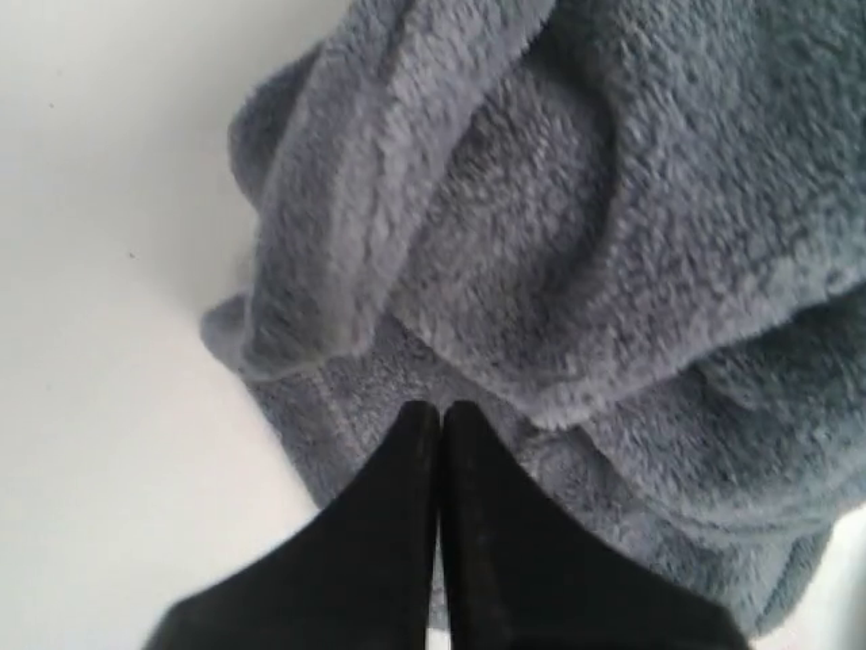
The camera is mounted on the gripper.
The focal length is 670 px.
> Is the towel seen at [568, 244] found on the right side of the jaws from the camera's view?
Yes.
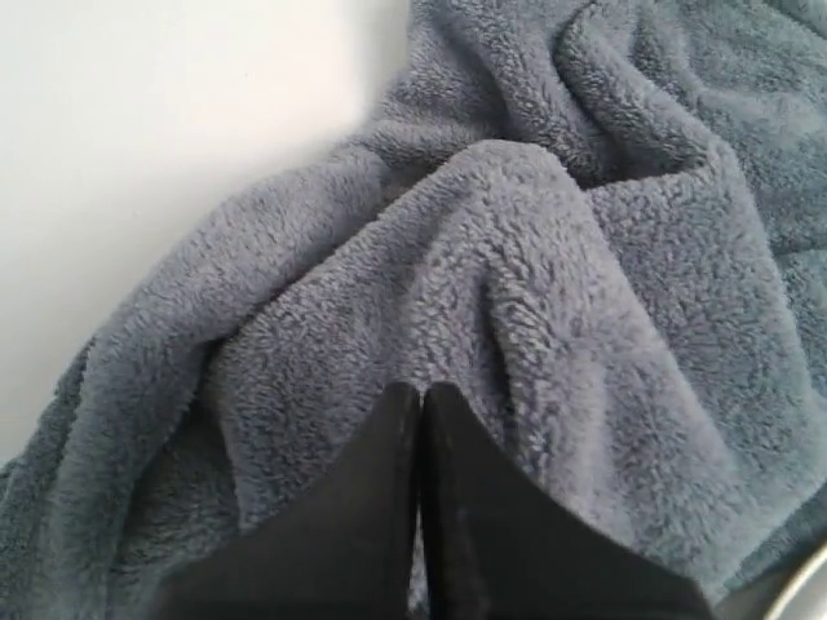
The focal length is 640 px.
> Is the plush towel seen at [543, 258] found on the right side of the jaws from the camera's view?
Yes.
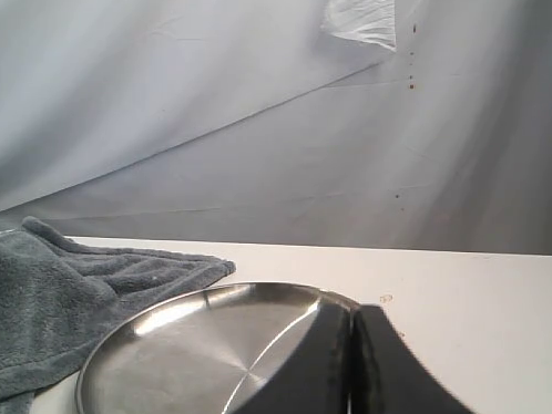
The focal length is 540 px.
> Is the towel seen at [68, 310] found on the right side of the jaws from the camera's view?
No.
